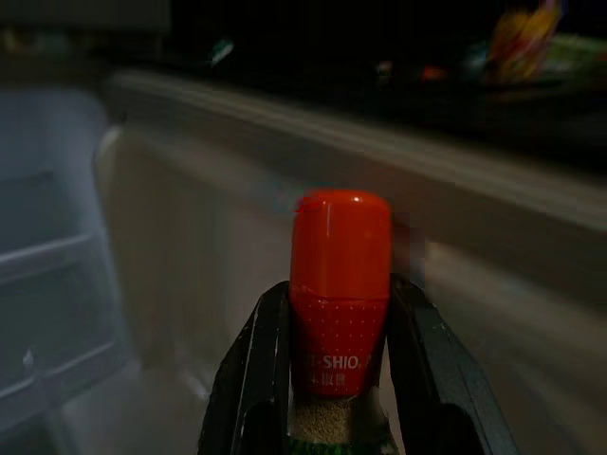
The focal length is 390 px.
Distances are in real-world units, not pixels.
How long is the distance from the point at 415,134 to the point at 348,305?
0.06 meters

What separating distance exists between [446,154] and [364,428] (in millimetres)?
73

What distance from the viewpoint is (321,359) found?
88mm

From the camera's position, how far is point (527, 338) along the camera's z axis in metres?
0.10

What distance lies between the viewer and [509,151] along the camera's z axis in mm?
98

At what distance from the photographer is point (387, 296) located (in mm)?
91

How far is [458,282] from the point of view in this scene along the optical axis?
4.33 inches

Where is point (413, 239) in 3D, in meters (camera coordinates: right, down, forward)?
(0.033, 0.005, 0.116)

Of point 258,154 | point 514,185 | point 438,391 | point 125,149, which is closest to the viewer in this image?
point 438,391

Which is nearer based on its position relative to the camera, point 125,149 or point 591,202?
point 591,202

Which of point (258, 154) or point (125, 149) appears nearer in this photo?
point (258, 154)

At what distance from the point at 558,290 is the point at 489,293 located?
0.053 feet

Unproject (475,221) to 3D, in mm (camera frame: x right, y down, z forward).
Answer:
(45, -1, 101)

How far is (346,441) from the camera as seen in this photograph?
0.09 metres

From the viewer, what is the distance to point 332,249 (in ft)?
0.28

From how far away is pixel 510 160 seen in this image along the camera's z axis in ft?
0.32

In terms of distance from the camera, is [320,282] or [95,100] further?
[95,100]

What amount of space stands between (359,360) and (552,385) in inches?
2.07

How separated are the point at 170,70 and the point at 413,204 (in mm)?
169

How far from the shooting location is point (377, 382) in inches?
3.65

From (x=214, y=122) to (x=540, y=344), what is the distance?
0.15 metres

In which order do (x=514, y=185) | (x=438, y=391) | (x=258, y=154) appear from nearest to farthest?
(x=438, y=391) < (x=514, y=185) < (x=258, y=154)

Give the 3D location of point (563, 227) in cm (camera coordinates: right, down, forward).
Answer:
(5.9, 0.1, 8.8)
